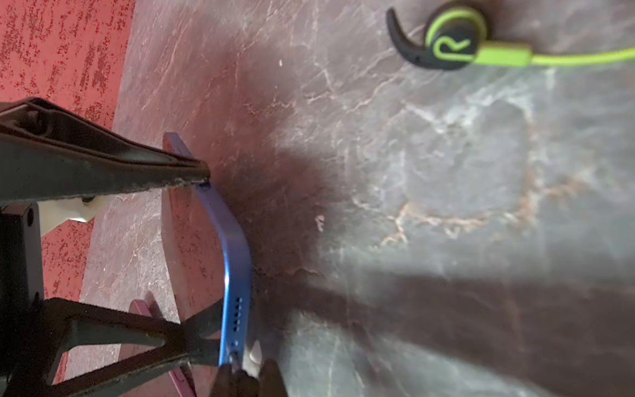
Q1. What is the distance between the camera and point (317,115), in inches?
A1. 5.8 inches

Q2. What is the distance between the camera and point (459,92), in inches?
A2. 4.1 inches

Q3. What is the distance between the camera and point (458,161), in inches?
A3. 4.0 inches

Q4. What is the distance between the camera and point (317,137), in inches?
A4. 5.7 inches

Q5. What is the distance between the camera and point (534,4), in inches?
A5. 3.7 inches

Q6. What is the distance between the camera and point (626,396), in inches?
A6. 2.9 inches

